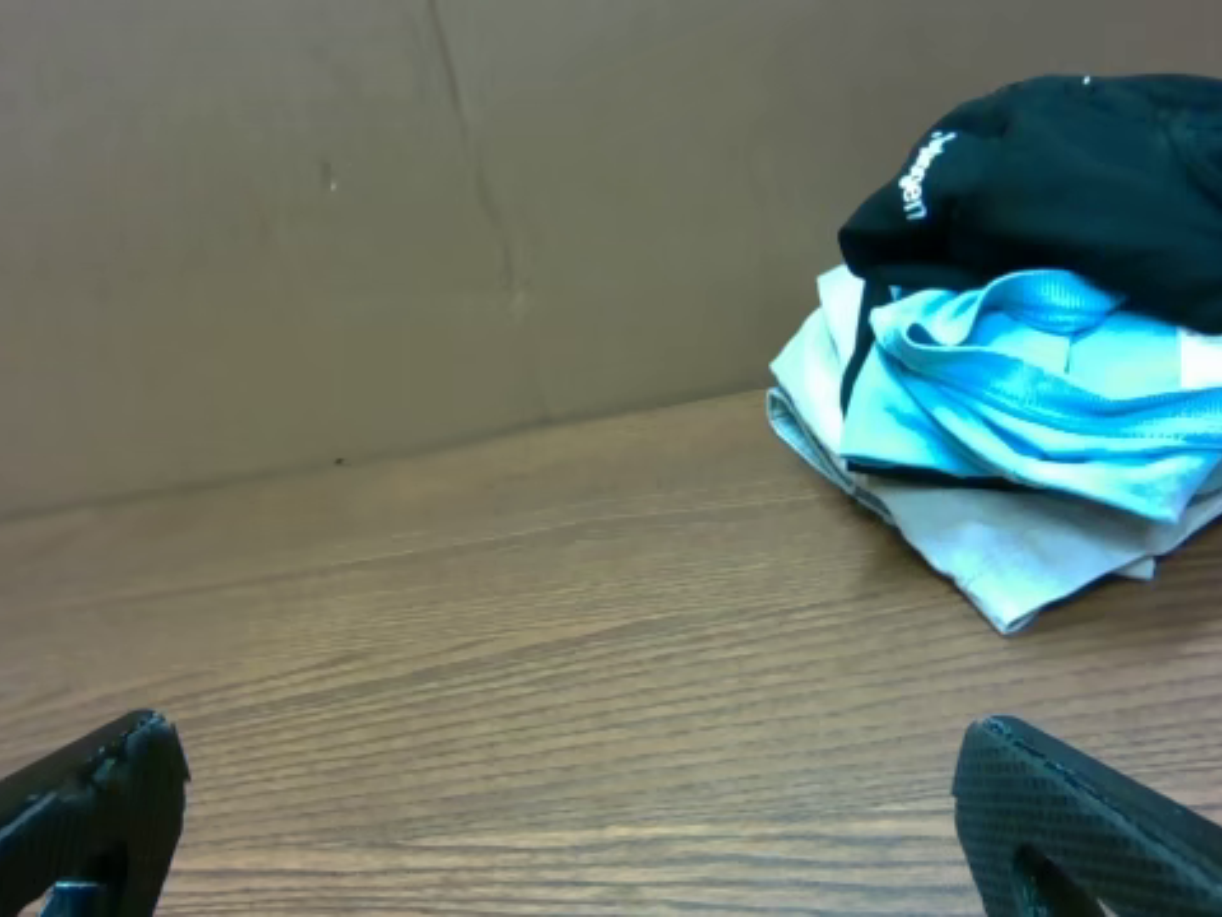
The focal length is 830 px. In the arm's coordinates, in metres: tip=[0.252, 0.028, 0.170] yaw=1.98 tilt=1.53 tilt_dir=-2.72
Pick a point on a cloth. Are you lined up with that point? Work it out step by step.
Cloth: at (1042, 390)
Spot straight below the gripper: below the picture
Offset right in the picture ≈ 0.167 m
Offset up in the picture ≈ 0.230 m
Picture right, in the arm's axes = (cos(yaw), sin(yaw)) = (cos(1.98), sin(1.98)) = (-0.398, 0.917)
Picture up, in the arm's axes = (-sin(yaw), cos(yaw)) = (-0.917, -0.398)
Move = offset right × picture right + offset up × picture up = 0.167 × (-0.398, 0.917) + 0.230 × (-0.917, -0.398) = (-0.277, 0.062) m
Target = tip + move = (0.252, 0.028) + (-0.277, 0.062) = (-0.025, 0.090) m
Distance to move = √((-0.277)² + 0.062²) = 0.284 m
Lined up (within 0.02 m)? 0.284 ≥ 0.02, so no
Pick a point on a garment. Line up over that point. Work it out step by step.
Garment: at (1177, 187)
Spot straight below the gripper: below the picture
Offset right in the picture ≈ 0.223 m
Offset up in the picture ≈ 0.249 m
Picture right, in the arm's axes = (cos(yaw), sin(yaw)) = (cos(1.98), sin(1.98)) = (-0.398, 0.917)
Picture up, in the arm's axes = (-sin(yaw), cos(yaw)) = (-0.917, -0.398)
Move = offset right × picture right + offset up × picture up = 0.223 × (-0.398, 0.917) + 0.249 × (-0.917, -0.398) = (-0.317, 0.105) m
Target = tip + move = (0.252, 0.028) + (-0.317, 0.105) = (-0.065, 0.133) m
Distance to move = √((-0.317)² + 0.105²) = 0.334 m
Already lined up (within 0.02 m)? 0.334 ≥ 0.02, so no
